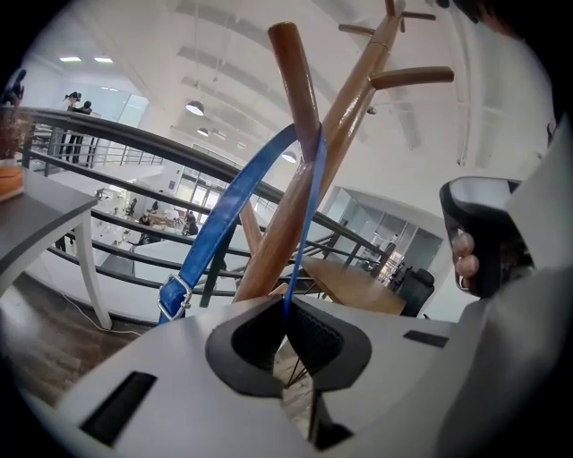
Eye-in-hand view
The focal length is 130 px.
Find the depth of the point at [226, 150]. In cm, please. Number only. 539.8
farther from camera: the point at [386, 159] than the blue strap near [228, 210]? Yes
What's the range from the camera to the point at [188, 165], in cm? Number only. 46.2
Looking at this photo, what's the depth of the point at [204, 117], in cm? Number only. 409.3
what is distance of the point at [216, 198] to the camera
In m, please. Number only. 6.586
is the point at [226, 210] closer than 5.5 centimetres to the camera No
